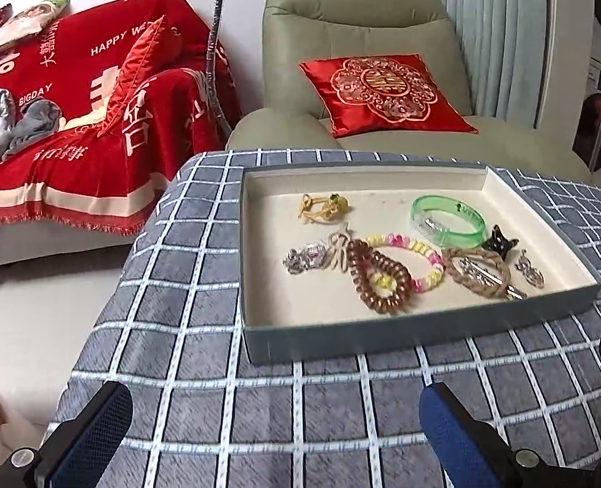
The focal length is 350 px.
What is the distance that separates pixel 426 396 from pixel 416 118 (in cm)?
88.2

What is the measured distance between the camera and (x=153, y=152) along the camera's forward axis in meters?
0.789

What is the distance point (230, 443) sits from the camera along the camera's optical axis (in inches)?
6.09

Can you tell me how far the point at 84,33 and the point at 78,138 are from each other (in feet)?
2.105

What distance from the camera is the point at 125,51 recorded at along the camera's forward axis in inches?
44.35

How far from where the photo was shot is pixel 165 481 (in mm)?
135

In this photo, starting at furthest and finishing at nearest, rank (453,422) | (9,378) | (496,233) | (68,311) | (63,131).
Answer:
1. (63,131)
2. (68,311)
3. (9,378)
4. (496,233)
5. (453,422)

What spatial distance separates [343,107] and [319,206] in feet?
2.112

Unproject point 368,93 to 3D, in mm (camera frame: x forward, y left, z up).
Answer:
(869, -187, 410)

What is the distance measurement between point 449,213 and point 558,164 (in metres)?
0.690

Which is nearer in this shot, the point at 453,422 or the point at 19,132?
the point at 453,422

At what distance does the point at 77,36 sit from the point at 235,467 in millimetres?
1642

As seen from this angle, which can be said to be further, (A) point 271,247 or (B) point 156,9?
(B) point 156,9

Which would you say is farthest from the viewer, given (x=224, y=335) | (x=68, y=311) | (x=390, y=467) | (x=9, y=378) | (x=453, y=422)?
(x=68, y=311)

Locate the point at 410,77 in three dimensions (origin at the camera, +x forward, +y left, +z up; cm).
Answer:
(92.4, -33.4, 50.6)

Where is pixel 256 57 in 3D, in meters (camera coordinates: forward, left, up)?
(1.414, 0.185, 0.859)

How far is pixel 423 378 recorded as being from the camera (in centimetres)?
18.6

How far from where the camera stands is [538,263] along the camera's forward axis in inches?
10.75

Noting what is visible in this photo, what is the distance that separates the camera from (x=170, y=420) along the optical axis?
0.541 feet

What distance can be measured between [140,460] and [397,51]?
129.8 cm

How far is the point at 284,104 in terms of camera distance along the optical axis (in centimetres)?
109.1

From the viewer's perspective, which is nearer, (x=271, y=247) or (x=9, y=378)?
(x=271, y=247)

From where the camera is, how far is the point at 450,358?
0.645 feet
